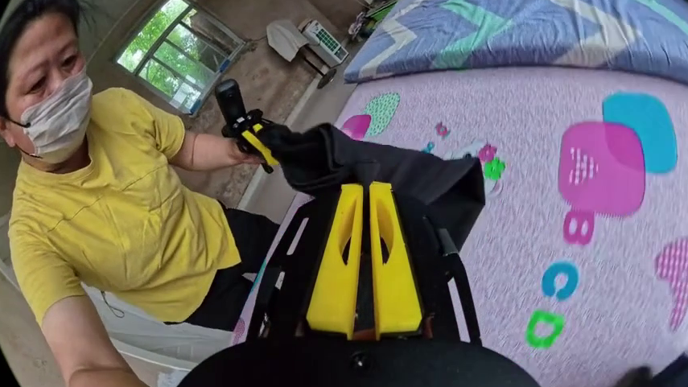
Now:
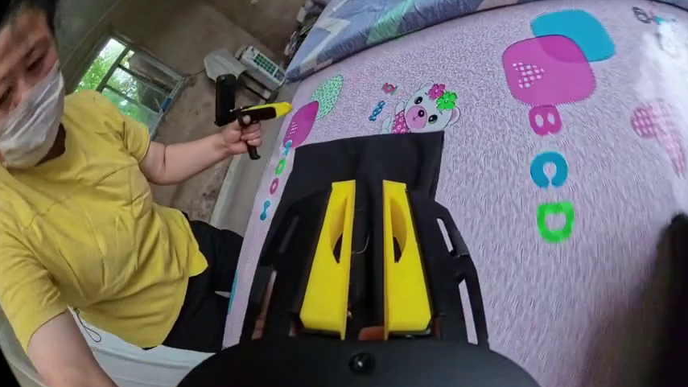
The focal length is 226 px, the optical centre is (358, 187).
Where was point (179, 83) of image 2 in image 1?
[240, 46]
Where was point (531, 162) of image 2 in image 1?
[548, 266]
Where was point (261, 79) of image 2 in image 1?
[321, 54]
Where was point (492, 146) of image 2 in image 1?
[519, 237]
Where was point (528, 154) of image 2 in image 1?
[548, 257]
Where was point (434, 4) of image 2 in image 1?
[508, 47]
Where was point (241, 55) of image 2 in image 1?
[304, 27]
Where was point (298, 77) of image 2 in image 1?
[355, 80]
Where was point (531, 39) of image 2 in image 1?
[598, 122]
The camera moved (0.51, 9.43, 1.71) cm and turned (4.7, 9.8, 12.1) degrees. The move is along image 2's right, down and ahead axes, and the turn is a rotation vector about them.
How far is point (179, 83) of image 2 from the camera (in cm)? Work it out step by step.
Match in image 1: (240, 46)
Lens distortion: too large to triangulate
Estimated depth ≈ 215.3 cm
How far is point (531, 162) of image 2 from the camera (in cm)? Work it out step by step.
Match in image 1: (548, 266)
Lens distortion: too large to triangulate
Estimated depth ≈ 21.1 cm
